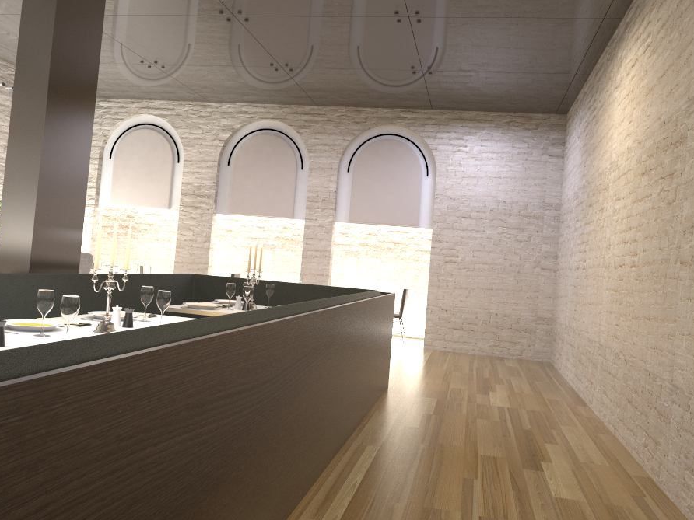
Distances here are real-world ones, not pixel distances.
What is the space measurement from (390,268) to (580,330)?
16.6ft

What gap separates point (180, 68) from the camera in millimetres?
9746

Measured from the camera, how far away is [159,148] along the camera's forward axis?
39.7ft

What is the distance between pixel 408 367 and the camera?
349 inches

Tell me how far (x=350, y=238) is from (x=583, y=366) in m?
6.01

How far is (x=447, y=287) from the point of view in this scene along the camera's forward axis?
11056mm

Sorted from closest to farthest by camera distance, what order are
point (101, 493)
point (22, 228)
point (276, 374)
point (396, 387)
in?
point (101, 493), point (276, 374), point (22, 228), point (396, 387)

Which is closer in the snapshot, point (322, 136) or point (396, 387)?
point (396, 387)

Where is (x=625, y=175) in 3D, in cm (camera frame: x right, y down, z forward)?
(245, -75, 610)

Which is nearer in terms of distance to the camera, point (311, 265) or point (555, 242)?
point (555, 242)

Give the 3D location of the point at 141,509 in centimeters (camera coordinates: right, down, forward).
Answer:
(-53, 64, 179)

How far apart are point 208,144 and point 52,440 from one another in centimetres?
1089

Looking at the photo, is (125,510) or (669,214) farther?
(669,214)

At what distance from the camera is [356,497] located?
3752mm

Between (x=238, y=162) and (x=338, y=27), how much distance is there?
4695 mm

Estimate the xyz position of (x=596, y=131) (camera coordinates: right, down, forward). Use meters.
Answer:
(2.84, -1.46, 7.85)

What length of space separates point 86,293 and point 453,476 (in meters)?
3.12

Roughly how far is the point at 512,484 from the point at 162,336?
286 cm

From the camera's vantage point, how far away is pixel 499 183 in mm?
10937

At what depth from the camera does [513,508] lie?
3.80m

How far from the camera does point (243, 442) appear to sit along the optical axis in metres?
2.59

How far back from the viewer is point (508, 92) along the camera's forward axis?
971 cm

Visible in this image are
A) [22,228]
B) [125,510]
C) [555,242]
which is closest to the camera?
[125,510]
